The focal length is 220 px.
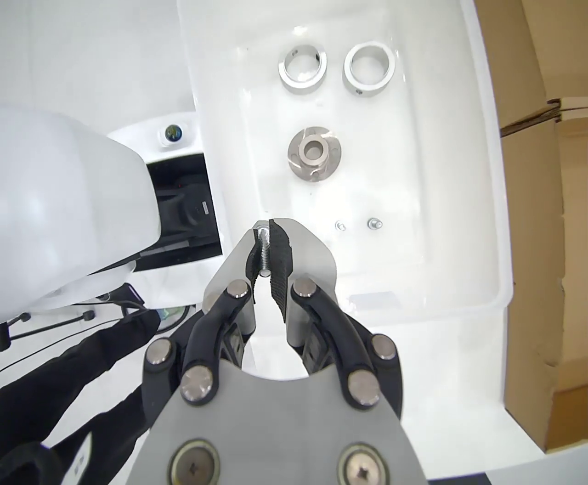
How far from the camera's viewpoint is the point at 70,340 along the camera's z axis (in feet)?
4.12

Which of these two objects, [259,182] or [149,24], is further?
[149,24]

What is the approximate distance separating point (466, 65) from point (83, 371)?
1087 mm

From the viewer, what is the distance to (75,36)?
3.157ft

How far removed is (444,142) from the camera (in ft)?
0.71

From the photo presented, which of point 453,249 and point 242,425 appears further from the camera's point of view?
point 453,249

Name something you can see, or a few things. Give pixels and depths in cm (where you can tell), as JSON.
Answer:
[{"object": "threaded bolt", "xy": [263, 250]}, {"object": "flanged metal hub", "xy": [314, 154], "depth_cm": 22.3}, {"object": "white tray", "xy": [477, 192], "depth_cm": 21.8}]

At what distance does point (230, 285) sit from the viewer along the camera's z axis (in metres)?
0.09

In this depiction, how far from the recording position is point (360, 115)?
0.746 ft

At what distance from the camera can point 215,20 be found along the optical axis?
239 mm

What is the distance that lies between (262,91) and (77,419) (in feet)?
6.62

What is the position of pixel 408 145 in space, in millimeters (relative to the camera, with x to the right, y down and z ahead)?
(132, -92, 223)

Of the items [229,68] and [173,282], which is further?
[173,282]

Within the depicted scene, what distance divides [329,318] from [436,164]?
230mm

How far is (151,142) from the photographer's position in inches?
24.68

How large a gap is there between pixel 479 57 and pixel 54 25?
180.4 cm

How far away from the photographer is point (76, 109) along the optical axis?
100.0cm

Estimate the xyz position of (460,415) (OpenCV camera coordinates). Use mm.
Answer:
(224, 227, 249)
